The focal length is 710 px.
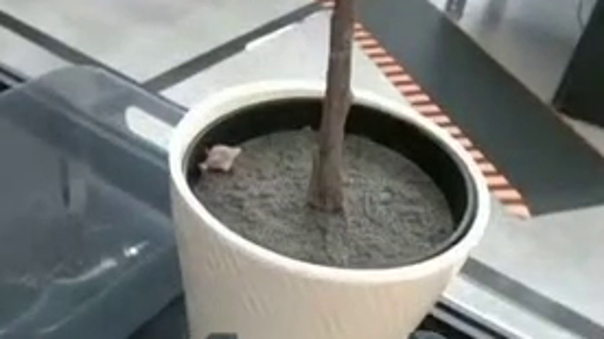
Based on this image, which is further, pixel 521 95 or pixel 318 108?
pixel 521 95

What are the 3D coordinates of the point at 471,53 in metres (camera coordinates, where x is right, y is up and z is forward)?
(0.630, 0.426, 2.752)

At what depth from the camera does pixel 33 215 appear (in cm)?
44.1

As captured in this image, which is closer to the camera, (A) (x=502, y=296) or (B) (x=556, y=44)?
(A) (x=502, y=296)

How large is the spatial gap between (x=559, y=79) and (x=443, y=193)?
254.7 cm

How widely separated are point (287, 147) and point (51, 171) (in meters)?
0.191

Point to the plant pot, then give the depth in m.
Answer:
(320, 276), 0.250 m

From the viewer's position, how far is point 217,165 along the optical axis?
1.050 feet

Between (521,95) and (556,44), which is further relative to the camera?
(556,44)

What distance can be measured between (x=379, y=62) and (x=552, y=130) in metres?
0.625

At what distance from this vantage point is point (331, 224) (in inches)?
11.84

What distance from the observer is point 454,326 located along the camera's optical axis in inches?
15.96

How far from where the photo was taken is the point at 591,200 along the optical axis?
2.112 metres

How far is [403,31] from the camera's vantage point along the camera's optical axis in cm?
279.4

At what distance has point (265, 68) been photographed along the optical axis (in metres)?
2.351

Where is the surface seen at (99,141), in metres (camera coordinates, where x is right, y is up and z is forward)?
(-0.132, 0.018, 0.463)

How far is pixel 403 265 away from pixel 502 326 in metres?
0.159

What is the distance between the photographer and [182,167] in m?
0.291
